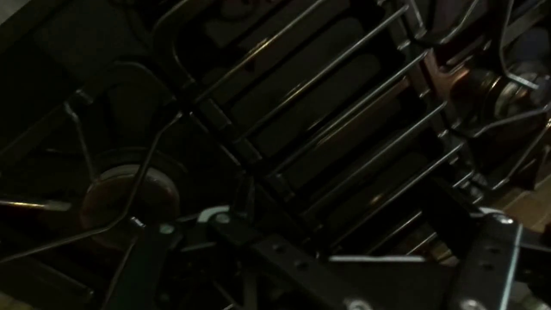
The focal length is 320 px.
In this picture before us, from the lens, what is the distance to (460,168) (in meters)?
0.42

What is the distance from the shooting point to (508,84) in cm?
39.2

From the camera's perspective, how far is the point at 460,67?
0.36m

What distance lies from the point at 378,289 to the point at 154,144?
0.785ft

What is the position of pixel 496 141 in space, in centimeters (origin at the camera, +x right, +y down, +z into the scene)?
(30.6, -2.0, 44.2)

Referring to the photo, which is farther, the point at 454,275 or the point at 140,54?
the point at 140,54

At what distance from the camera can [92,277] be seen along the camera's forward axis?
35.2 cm

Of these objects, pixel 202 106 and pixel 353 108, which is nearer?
pixel 202 106

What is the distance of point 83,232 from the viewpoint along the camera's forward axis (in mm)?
278

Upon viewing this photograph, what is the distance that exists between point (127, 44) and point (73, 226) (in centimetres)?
20.5

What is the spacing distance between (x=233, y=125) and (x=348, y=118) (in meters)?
0.13

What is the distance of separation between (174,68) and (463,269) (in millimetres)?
253

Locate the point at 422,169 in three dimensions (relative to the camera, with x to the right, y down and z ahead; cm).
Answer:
(18.7, 1.7, 40.8)

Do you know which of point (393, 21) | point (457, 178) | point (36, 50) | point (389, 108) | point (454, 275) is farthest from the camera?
point (457, 178)

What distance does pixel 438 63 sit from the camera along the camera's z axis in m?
0.36

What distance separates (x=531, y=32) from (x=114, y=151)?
0.49 m

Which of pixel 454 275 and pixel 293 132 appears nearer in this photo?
pixel 454 275

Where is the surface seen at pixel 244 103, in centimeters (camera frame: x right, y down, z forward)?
(-3.4, -5.4, 32.1)

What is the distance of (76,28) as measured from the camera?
257 mm

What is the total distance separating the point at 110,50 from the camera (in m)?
0.27

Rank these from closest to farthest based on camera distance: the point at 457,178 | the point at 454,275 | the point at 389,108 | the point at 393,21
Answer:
the point at 454,275, the point at 393,21, the point at 389,108, the point at 457,178

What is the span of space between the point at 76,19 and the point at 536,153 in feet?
1.84

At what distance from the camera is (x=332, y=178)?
392mm
